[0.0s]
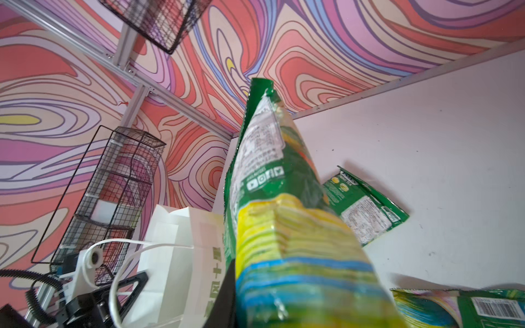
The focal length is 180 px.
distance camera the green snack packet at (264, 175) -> 7 centimetres
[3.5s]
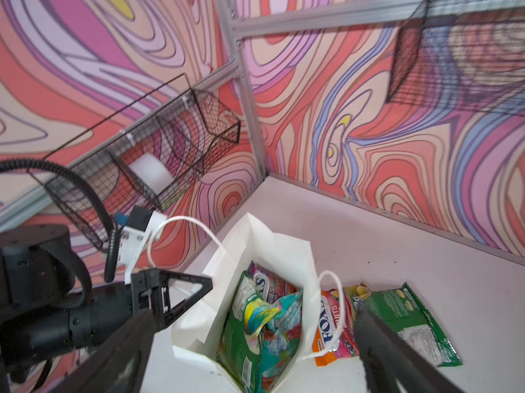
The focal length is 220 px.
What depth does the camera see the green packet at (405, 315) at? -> 44 centimetres
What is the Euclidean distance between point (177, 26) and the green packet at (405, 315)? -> 74 centimetres
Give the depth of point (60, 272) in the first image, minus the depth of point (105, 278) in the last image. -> 9 centimetres
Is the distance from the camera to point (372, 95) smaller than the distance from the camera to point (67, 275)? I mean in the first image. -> no
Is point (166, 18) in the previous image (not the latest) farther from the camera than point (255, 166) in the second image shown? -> no
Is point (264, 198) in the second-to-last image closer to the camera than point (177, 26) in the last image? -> yes
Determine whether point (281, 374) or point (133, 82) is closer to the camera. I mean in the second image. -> point (281, 374)
